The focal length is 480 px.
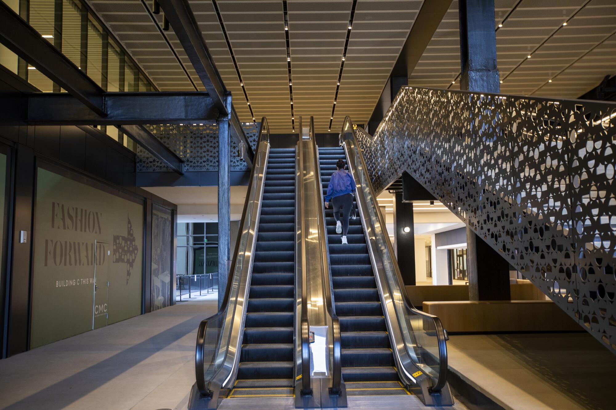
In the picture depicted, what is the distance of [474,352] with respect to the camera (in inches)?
278

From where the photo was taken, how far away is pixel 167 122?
8.60 m

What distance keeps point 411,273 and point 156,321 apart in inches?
279

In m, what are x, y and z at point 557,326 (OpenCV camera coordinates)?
(4.51, 2.19, 8.70)

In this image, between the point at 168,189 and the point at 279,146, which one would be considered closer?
the point at 168,189

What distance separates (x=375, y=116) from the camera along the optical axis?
18781 millimetres

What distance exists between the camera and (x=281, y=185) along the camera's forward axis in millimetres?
11586

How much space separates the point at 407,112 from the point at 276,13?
364cm

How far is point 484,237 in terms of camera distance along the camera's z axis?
586 centimetres

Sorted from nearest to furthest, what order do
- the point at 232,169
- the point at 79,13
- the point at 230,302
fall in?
the point at 230,302 < the point at 79,13 < the point at 232,169

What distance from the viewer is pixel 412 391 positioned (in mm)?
5574

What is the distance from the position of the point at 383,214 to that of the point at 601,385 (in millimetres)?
15167

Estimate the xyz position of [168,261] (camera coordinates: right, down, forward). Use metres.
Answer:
(-5.03, 2.02, 17.34)

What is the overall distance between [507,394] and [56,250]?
27.2 ft

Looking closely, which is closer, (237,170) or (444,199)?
(444,199)

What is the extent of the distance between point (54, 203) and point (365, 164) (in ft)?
21.0

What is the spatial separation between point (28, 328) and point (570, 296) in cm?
846

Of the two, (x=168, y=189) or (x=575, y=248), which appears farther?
(x=168, y=189)

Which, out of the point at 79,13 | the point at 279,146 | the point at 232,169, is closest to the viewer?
the point at 79,13

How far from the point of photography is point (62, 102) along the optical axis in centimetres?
830

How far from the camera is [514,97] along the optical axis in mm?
5117

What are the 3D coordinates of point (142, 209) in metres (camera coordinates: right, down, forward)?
(-5.04, 0.15, 14.72)

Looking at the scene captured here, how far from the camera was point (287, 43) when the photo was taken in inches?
470
